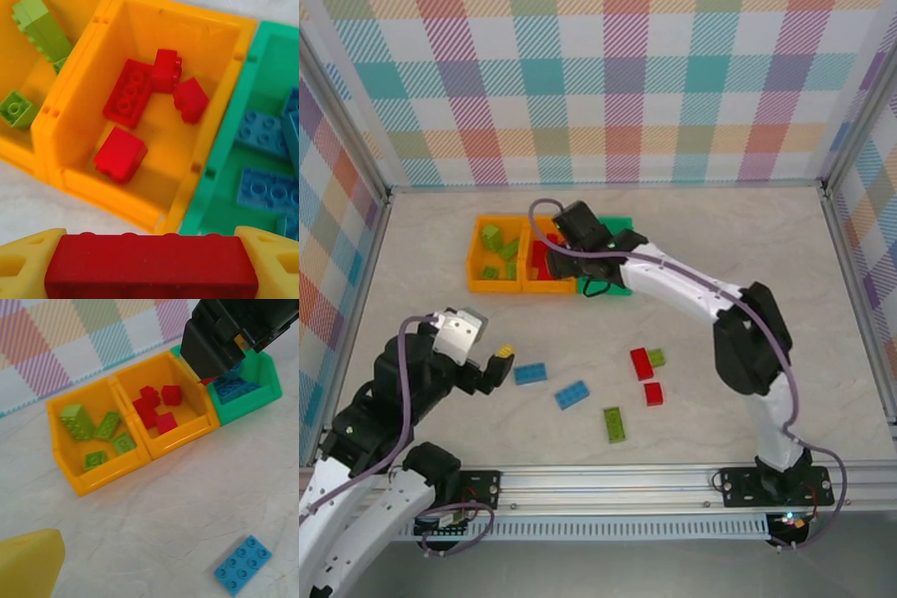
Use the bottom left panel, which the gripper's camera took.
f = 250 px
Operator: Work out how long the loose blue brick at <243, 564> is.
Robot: Around 6.3cm
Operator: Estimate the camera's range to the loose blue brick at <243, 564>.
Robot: Around 27.1cm
